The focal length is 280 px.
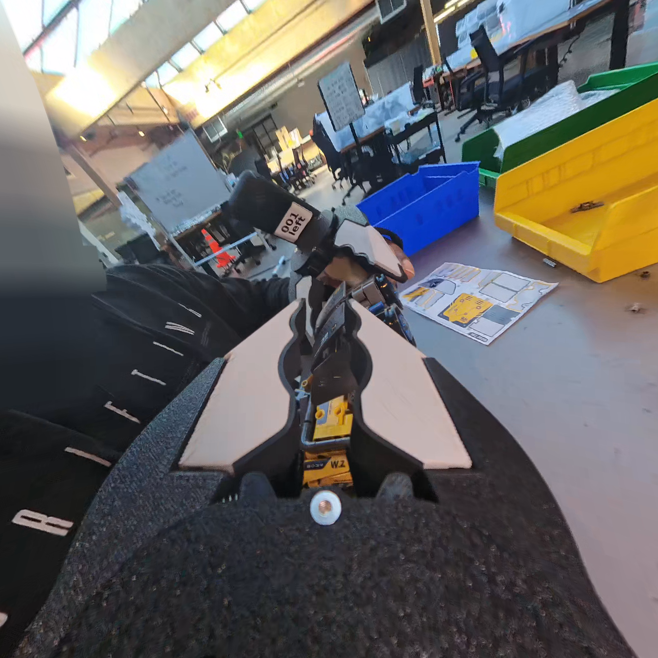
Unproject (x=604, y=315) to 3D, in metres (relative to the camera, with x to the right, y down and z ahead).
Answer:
(0.293, -0.014, 0.294)

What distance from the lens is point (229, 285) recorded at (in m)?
0.47

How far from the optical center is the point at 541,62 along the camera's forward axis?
2716 millimetres

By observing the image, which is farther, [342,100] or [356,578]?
[342,100]

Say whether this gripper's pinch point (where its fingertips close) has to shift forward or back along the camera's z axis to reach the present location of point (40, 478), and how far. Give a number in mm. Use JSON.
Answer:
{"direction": "forward", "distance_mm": 42}

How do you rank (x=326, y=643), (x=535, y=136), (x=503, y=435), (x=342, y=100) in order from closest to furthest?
(x=326, y=643) < (x=503, y=435) < (x=535, y=136) < (x=342, y=100)

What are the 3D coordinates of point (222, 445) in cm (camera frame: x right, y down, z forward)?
(-2.6, 2.8, 6.7)

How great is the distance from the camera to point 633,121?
0.39 metres

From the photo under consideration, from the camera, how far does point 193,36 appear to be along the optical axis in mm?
4015

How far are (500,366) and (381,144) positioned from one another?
2.96m

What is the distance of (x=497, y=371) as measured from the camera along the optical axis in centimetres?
30.1

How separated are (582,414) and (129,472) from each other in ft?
1.04

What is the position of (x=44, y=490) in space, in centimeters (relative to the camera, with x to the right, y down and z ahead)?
(-19.9, 11.3, 19.3)

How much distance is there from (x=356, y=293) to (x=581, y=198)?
50.4 cm

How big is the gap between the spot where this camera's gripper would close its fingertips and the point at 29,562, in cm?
24.8

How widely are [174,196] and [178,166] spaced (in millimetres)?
293

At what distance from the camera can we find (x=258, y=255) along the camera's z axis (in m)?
4.33

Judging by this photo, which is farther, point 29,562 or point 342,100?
point 342,100

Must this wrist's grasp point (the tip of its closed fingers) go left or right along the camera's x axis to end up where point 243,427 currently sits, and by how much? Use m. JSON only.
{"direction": "left", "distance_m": 0.022}

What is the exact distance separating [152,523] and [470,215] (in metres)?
0.68

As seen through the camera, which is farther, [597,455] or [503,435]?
[597,455]

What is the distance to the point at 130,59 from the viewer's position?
13.641ft

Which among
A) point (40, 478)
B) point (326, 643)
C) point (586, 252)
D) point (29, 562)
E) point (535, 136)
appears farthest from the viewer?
point (535, 136)

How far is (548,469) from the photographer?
22.0 cm

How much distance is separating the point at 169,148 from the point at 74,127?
12.523 feet

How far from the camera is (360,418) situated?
0.240ft

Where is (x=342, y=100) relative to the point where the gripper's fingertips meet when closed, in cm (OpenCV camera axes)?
(9.5, -159.4, 179.4)
